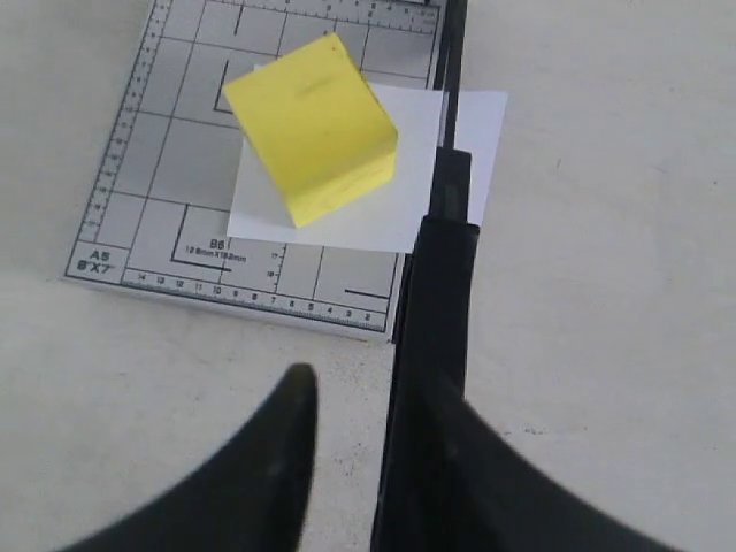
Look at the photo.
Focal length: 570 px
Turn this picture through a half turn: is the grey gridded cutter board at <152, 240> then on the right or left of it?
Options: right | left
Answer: right
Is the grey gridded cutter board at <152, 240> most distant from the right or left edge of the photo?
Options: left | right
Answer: right
